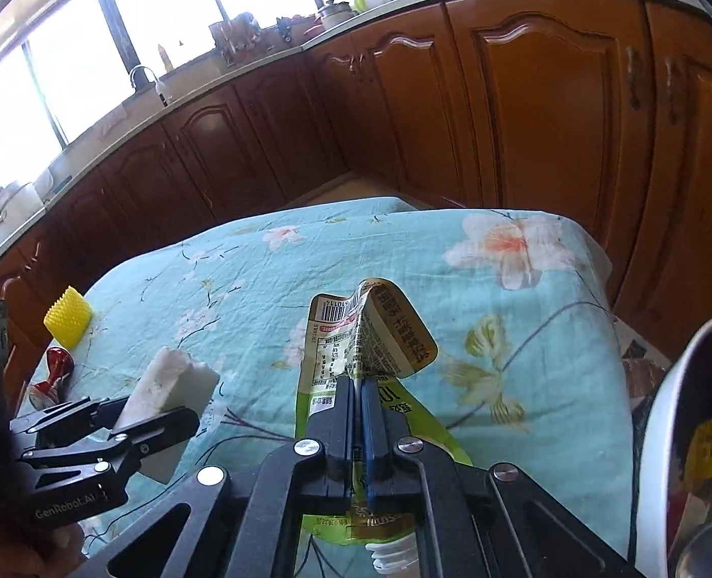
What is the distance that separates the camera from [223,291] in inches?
11.71

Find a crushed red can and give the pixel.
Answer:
(54, 376)

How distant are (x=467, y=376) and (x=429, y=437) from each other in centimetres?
6.3

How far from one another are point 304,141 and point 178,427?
1.469m

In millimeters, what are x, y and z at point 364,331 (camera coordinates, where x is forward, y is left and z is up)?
(131, -4, -18)

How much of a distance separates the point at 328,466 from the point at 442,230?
21.9 cm

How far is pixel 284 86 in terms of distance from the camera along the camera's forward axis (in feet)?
3.861

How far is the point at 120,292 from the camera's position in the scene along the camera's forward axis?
0.409 metres

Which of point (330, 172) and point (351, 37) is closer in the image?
point (351, 37)

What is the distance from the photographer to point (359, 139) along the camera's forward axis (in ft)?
4.075

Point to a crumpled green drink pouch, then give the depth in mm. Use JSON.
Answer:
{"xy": [371, 332], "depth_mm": 133}

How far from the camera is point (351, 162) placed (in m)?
1.460

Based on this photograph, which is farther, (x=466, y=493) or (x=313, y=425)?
(x=313, y=425)

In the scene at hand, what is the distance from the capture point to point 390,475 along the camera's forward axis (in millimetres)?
71

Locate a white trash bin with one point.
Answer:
[670, 413]

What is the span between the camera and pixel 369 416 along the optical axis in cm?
9.2

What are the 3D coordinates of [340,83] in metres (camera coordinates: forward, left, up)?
(1.068, 0.062, 0.839)

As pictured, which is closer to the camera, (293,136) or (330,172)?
(293,136)

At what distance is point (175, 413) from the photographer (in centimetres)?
13.5

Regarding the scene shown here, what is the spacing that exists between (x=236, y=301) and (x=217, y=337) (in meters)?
0.043
